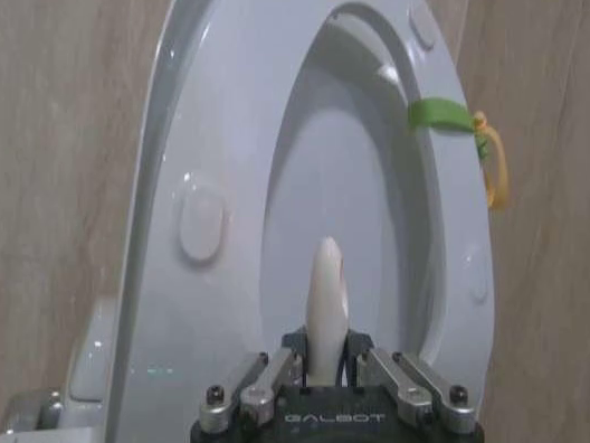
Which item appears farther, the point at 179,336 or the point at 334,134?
the point at 334,134

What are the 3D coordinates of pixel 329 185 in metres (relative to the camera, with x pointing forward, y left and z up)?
(0.398, -0.037, 0.030)

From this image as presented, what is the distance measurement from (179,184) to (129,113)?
1.224ft

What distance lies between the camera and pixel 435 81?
1.272ft

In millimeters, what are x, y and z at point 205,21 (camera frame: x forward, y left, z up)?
(277, 67, 112)

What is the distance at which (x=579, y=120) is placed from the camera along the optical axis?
61.5 cm

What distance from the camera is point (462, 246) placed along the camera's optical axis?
0.373 meters

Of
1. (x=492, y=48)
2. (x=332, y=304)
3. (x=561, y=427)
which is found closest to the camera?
(x=332, y=304)

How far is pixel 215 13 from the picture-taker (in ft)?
0.920

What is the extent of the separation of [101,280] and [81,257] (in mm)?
37

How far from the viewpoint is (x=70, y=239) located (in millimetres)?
547

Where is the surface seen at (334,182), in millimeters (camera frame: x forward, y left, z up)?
(402, -44, 32)

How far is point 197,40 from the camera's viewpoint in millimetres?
272

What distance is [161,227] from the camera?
241 millimetres

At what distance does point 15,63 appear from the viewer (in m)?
0.497

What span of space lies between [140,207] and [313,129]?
0.202 meters

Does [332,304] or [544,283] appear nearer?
[332,304]

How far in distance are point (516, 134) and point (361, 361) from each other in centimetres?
71.9

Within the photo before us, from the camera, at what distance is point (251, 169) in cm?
27.5

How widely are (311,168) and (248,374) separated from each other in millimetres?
267

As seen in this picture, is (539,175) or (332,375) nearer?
(332,375)

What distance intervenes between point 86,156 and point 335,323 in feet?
1.666

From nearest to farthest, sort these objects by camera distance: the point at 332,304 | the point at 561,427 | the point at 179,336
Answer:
the point at 332,304, the point at 179,336, the point at 561,427
